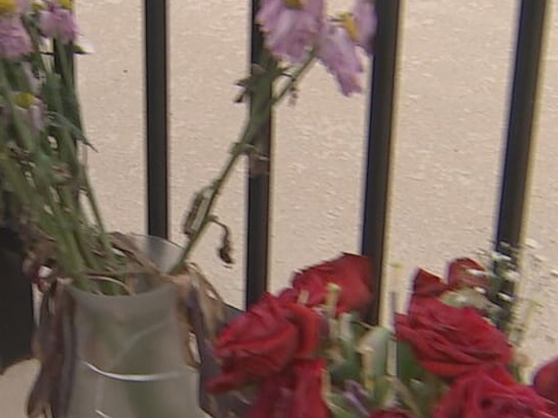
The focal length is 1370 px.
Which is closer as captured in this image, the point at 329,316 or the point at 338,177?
the point at 329,316

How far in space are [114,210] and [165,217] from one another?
789mm

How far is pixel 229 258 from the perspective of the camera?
1323 mm

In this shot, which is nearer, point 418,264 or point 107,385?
point 107,385

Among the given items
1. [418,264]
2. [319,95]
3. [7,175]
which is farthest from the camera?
[319,95]

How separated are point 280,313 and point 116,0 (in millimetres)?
2285

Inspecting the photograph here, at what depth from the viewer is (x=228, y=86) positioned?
2.70 meters

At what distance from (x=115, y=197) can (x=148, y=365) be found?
3.47 feet

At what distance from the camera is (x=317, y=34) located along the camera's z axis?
1.03 m

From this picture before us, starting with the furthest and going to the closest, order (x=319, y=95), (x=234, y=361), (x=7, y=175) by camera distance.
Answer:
(x=319, y=95) → (x=7, y=175) → (x=234, y=361)

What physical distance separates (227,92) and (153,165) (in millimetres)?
1237

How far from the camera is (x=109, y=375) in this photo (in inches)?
50.1

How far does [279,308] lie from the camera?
98 centimetres

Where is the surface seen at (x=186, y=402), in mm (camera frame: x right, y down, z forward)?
(-89, 186, 1313)

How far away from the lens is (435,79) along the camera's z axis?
8.80 ft

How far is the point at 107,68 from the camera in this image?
9.21 ft

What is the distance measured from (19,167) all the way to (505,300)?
443 millimetres

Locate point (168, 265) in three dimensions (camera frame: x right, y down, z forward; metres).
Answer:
(-0.10, 0.05, 1.29)

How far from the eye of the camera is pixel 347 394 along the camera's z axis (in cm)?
97

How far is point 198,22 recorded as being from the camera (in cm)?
302

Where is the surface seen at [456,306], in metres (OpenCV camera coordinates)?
(0.13, 0.07, 1.00)

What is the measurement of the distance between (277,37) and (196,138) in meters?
1.51

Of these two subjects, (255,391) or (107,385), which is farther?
(107,385)
